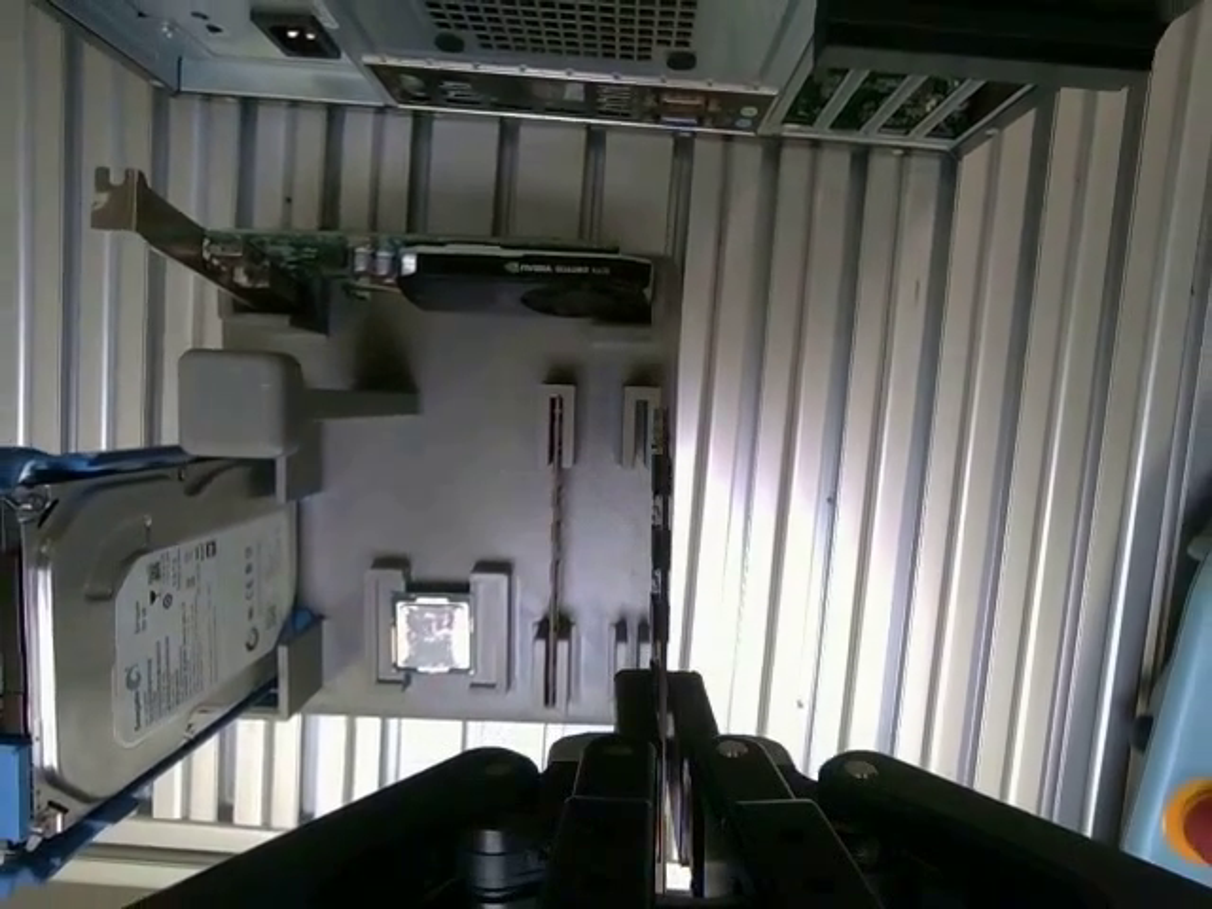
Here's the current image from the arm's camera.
If paint floods the photo upward from the bottom, does the upright expansion card at x=438, y=266 stay clear of it longer than the silver hard drive?
Answer: yes
Explaining to a person looking back at the camera: is the silver hard drive on their right or left relative to the upright expansion card at x=438, y=266?
Answer: right
Does the silver hard drive come after or before the image centre in a left-to-right scan?
Answer: before
